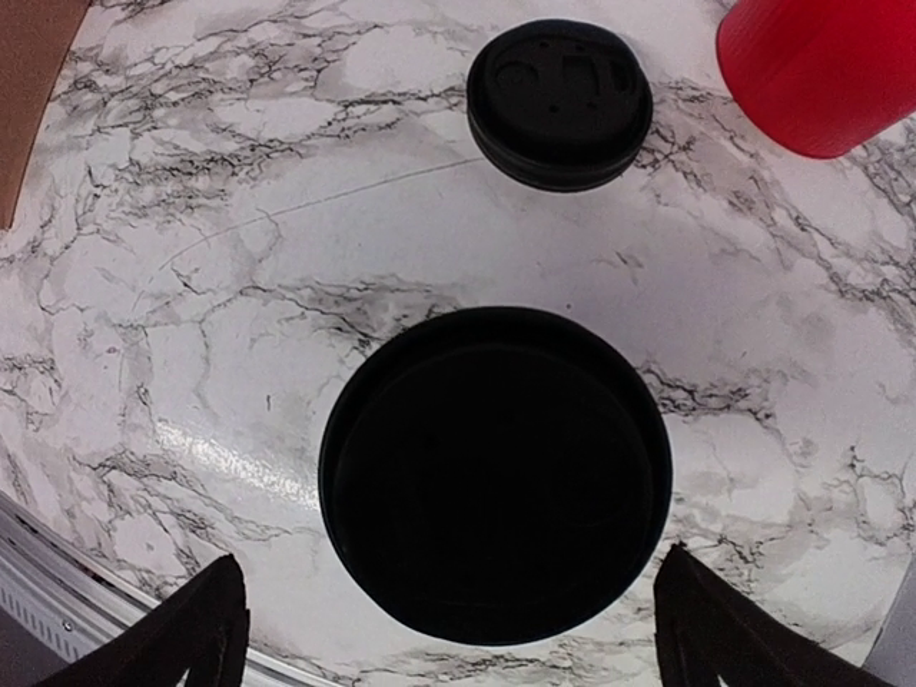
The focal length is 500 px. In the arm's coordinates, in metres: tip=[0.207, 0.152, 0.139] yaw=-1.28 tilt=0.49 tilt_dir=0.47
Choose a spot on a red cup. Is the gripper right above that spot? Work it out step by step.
Red cup: at (819, 72)
Going straight down, the gripper lands at: (457, 564)
Error right in the image ≈ 0.156 m
Error up in the image ≈ 0.165 m
Image right, in the arm's axes = (cos(yaw), sin(yaw)) = (cos(-1.28), sin(-1.28)) = (0.287, -0.958)
Image up, in the arm's axes = (-sin(yaw), cos(yaw)) = (0.958, 0.287)
Move = error right × image right + error up × image up = 0.156 × (0.287, -0.958) + 0.165 × (0.958, 0.287) = (0.203, -0.102) m
Target = tip + move = (0.207, 0.152) + (0.203, -0.102) = (0.410, 0.050) m
Length of the move = √(0.203² + (-0.102)²) = 0.227 m
Lined up (within 0.02 m)? 0.227 ≥ 0.02, so no
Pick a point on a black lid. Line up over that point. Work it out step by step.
Black lid: at (558, 89)
Going straight down, the gripper lands at: (457, 564)
Error right in the image ≈ 0.041 m
Error up in the image ≈ 0.163 m
Image right, in the arm's axes = (cos(yaw), sin(yaw)) = (cos(-1.28), sin(-1.28)) = (0.287, -0.958)
Image up, in the arm's axes = (-sin(yaw), cos(yaw)) = (0.958, 0.287)
Move = error right × image right + error up × image up = 0.041 × (0.287, -0.958) + 0.163 × (0.958, 0.287) = (0.168, 0.008) m
Target = tip + move = (0.207, 0.152) + (0.168, 0.008) = (0.375, 0.160) m
Length of the move = √(0.168² + 0.008²) = 0.168 m
Lined up before the move (within 0.02 m)? 0.168 ≥ 0.02, so no
